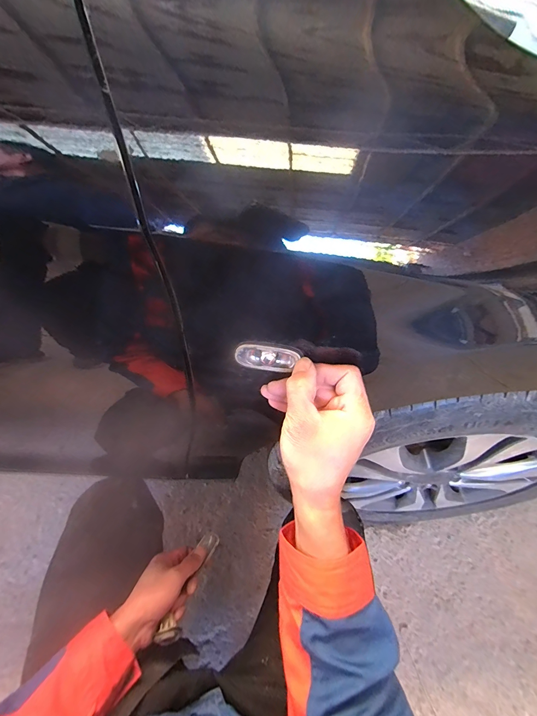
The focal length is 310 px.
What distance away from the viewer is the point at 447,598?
2.670 feet

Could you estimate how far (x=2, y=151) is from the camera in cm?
41.3

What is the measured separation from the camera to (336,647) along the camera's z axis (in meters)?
0.28

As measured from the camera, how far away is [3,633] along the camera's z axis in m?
0.68

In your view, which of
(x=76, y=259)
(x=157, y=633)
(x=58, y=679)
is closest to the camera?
(x=58, y=679)

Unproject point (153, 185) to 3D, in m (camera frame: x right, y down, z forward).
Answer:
(-0.147, -0.223, 0.405)

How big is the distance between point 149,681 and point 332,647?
31.1 centimetres

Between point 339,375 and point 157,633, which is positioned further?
point 157,633

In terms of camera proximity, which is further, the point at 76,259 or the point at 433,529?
the point at 433,529

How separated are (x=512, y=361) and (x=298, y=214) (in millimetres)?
335

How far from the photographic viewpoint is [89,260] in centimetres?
61.7

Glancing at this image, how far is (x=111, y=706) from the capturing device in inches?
14.85

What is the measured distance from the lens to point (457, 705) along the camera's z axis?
69.4 centimetres

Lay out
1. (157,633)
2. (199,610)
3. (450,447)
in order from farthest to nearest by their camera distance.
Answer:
(199,610), (450,447), (157,633)

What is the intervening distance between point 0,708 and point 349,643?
1.291ft

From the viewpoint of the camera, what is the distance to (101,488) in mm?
577

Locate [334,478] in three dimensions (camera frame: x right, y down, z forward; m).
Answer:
(0.057, 0.104, 0.271)

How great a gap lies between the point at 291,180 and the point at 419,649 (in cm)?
104.5

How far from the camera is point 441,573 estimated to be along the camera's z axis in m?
0.84

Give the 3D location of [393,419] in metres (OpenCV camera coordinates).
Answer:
(0.175, 0.086, 0.441)

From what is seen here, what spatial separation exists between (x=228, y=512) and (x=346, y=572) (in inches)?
25.93

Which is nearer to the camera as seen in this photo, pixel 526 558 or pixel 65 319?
pixel 65 319

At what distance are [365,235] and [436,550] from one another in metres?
0.88
